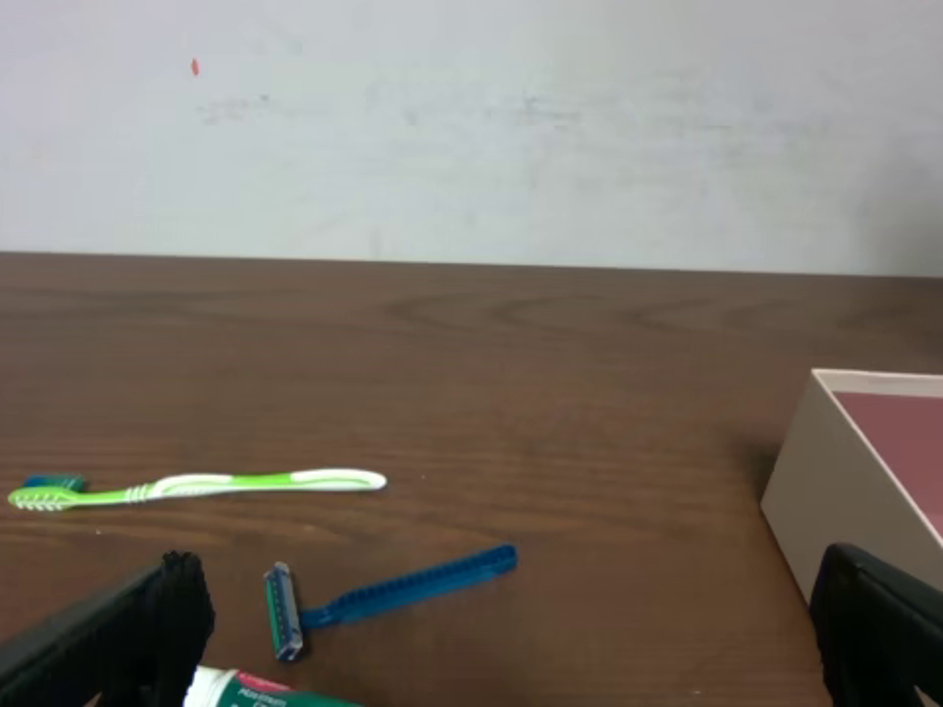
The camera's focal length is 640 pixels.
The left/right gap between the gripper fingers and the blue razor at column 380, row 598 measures 5 cm to the left.
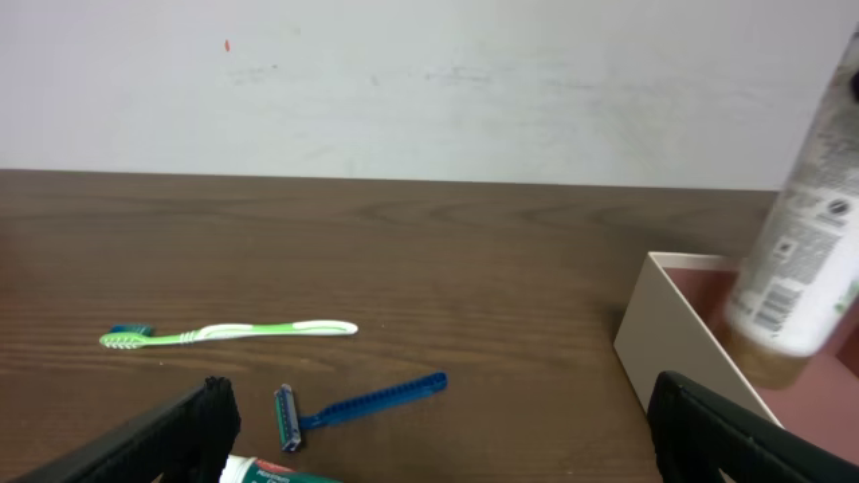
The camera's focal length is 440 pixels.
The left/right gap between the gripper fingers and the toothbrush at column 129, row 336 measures 23 cm to the left.
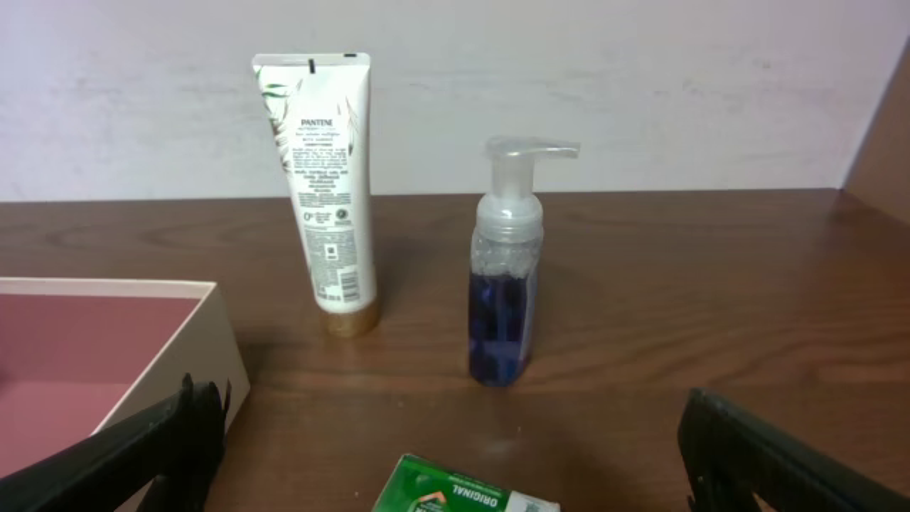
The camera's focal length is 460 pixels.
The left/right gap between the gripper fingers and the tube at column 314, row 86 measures 9 cm to the left.
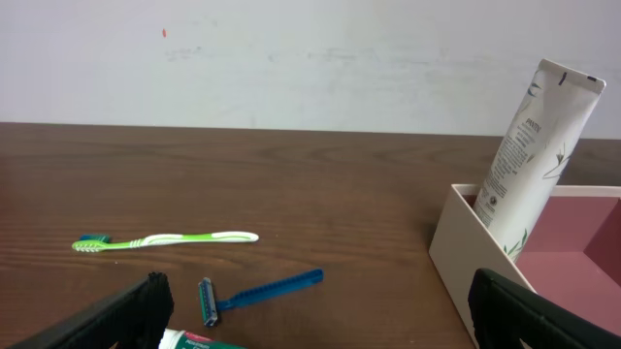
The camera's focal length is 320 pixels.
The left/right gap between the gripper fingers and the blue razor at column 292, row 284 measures 2 cm to the left.
